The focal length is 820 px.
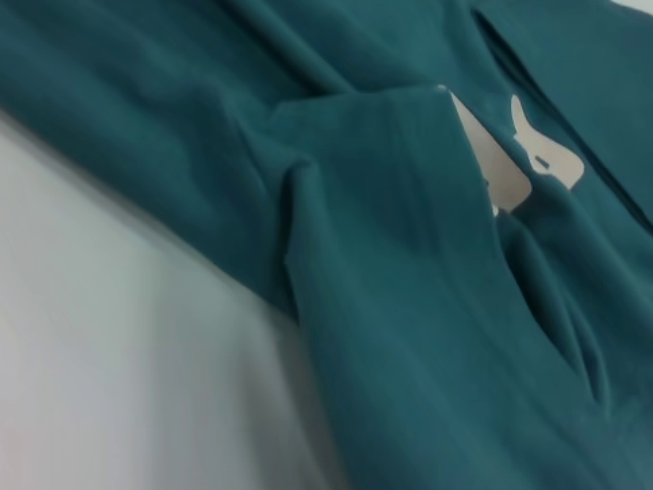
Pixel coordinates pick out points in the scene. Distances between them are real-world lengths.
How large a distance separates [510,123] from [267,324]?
166mm

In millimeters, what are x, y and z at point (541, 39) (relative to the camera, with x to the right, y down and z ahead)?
(101, -97, 396)

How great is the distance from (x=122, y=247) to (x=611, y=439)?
16.3cm

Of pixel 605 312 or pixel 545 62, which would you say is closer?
pixel 605 312

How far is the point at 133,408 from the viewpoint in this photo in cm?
21.0

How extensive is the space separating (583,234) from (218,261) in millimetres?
139

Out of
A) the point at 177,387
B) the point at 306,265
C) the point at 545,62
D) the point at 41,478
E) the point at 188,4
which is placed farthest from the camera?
the point at 545,62

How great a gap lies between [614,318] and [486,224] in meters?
0.06

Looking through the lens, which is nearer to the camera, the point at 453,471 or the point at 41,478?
the point at 41,478

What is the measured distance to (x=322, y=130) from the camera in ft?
0.92

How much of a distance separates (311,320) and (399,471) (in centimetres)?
4.9

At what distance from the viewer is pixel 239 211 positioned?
0.829 feet

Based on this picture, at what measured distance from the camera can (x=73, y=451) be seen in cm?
19.7

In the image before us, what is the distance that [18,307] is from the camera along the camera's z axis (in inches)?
8.18

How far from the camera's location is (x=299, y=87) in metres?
0.30

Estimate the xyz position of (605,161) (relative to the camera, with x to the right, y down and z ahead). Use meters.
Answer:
(0.123, -0.037, 0.374)

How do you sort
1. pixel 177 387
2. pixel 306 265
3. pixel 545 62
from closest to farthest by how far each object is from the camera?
pixel 177 387 → pixel 306 265 → pixel 545 62

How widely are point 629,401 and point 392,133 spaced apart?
0.12m

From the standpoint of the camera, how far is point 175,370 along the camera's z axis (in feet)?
0.72

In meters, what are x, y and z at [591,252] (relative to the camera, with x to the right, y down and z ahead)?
(0.096, 0.003, 0.306)

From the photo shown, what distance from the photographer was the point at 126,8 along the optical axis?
0.28 meters

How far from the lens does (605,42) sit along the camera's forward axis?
0.42 meters

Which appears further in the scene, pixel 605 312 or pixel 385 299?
pixel 605 312
